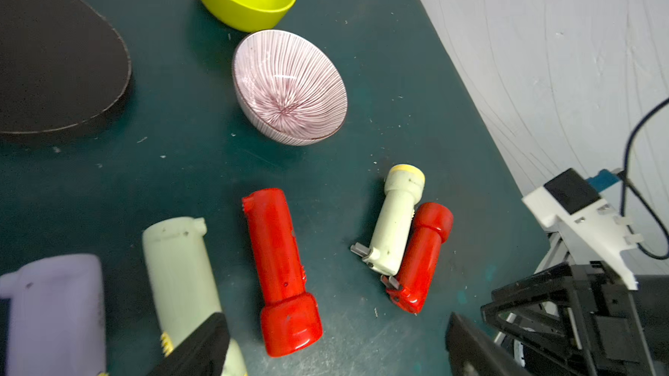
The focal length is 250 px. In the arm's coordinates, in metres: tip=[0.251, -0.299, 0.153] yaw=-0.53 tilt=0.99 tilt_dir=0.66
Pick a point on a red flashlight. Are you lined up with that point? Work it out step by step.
Red flashlight: pixel (292, 330)
Spot straight below the gripper: (251, 316)
Gap right in the picture ≈ 0.023 m
Gap up in the picture ≈ -0.007 m
Picture right, in the arm's axes = (cos(yaw), sin(yaw)) = (cos(-0.53), sin(-0.53)) = (0.863, -0.506)
Picture up, in the arm's axes = (-sin(yaw), cos(yaw)) = (0.506, 0.863)
Move = gap right × picture right + gap up × picture up = 0.023 × (0.863, -0.506) + (-0.007) × (0.506, 0.863) = (0.016, -0.018) m
Target = tip + move = (0.251, -0.299) + (0.016, -0.018) = (0.267, -0.317) m
Distance to move = √(0.016² + (-0.018)²) = 0.024 m
Lined up (within 0.02 m)? 0.024 ≥ 0.02, so no
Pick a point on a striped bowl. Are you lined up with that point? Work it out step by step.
Striped bowl: pixel (287, 78)
Spot straight below the gripper: (251, 316)
Gap right in the picture ≈ 0.003 m
Gap up in the picture ≈ 0.222 m
Picture right, in the arm's axes = (cos(yaw), sin(yaw)) = (cos(-0.53), sin(-0.53)) = (0.863, -0.506)
Picture up, in the arm's axes = (-sin(yaw), cos(yaw)) = (0.506, 0.863)
Move = gap right × picture right + gap up × picture up = 0.003 × (0.863, -0.506) + 0.222 × (0.506, 0.863) = (0.115, 0.190) m
Target = tip + move = (0.251, -0.299) + (0.115, 0.190) = (0.366, -0.109) m
Distance to move = √(0.115² + 0.190²) = 0.222 m
Lined up (within 0.02 m)? 0.222 ≥ 0.02, so no
